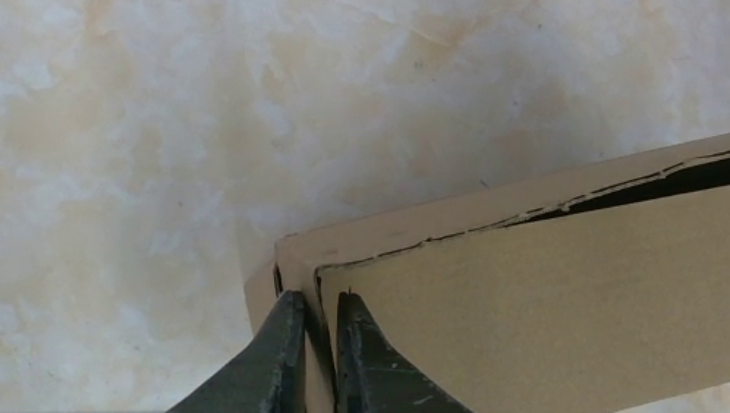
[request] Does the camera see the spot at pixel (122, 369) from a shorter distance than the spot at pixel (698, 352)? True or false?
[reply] false
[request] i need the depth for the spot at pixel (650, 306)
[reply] 7.5 inches
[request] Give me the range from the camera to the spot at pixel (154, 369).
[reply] 12.9 inches
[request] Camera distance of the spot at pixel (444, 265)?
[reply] 6.9 inches
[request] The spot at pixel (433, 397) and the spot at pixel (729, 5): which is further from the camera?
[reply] the spot at pixel (729, 5)
